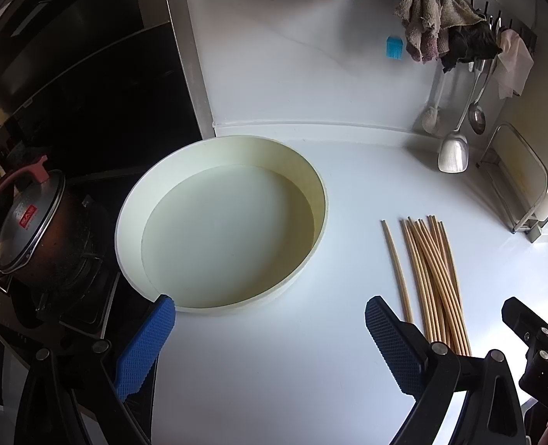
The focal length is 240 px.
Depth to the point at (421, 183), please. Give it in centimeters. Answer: ~41.0 cm
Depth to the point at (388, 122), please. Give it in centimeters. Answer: ~44.9 cm
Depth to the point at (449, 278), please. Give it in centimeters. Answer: ~28.0 cm
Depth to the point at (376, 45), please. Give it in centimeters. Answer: ~31.7 cm
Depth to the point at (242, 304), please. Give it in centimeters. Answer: ~21.2 cm
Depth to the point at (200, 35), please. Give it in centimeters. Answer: ~32.1 cm
